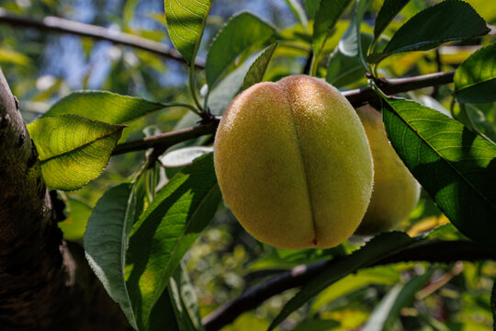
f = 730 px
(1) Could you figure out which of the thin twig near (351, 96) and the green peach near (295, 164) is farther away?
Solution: The thin twig
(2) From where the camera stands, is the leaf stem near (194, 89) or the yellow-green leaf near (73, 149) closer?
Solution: The yellow-green leaf
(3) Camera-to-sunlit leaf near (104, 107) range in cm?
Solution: 32.6 centimetres
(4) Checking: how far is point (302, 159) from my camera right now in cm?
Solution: 26.5 centimetres
